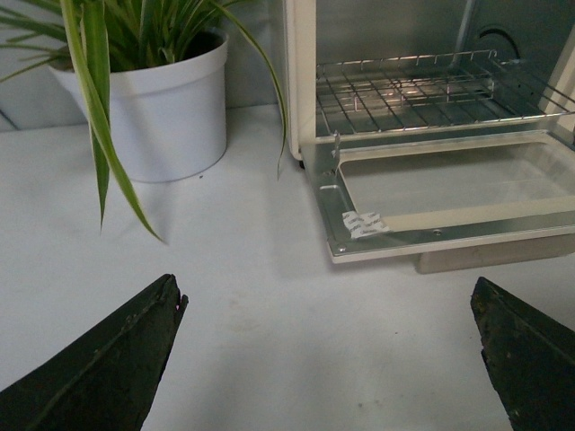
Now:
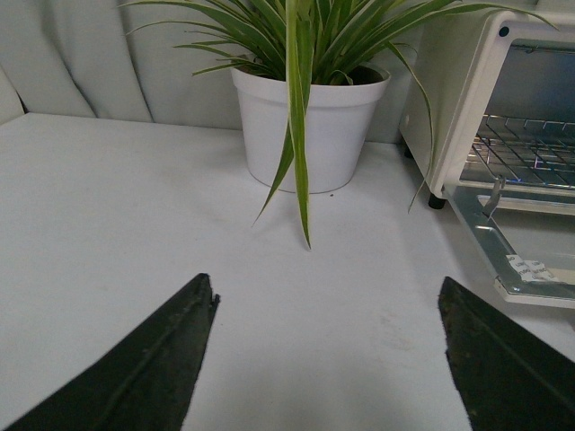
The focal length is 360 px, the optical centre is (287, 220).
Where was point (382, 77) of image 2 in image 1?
[220, 43]
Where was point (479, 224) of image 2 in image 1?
[325, 183]
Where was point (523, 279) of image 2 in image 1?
[352, 237]
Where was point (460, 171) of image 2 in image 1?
[313, 128]
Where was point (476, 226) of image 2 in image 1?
[321, 187]
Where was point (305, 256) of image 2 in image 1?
[162, 251]
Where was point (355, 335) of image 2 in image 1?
[201, 325]
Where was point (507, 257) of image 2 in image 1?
[343, 215]
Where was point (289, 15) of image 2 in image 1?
[64, 0]
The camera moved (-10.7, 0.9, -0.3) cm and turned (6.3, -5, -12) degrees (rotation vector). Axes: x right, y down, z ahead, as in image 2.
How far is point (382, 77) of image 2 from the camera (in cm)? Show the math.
Same point in image 1: (220, 43)
Lens distortion: small
With the camera's turn undone = (220, 43) rotated by (-6.3, 5, 12) degrees = (286, 85)
Parallax in x = 286 - 382 = -96 px
Pixels from centre = 286 - 287 = -1 px
Depth = (focal length * move right - pixels from centre * move ahead) / parallax = (360 * (-10.7) - (-1) * (-0.3)) / (-96) = (-3852 - 0.3) / (-96) = -3852.3 / (-96) = 40.1 cm
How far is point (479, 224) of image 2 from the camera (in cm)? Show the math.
Same point in image 1: (325, 183)
Lens distortion: small
With the camera's turn undone = (325, 183) rotated by (-6.3, 5, 12) degrees = (360, 234)
Parallax in x = 360 - 479 = -119 px
Pixels from centre = 360 - 287 = 73 px
Depth = (focal length * move right - pixels from centre * move ahead) / parallax = (360 * (-10.7) - 73 * (-0.3)) / (-119) = (-3852 - (-21.9)) / (-119) = -3830.1 / (-119) = 32.2 cm
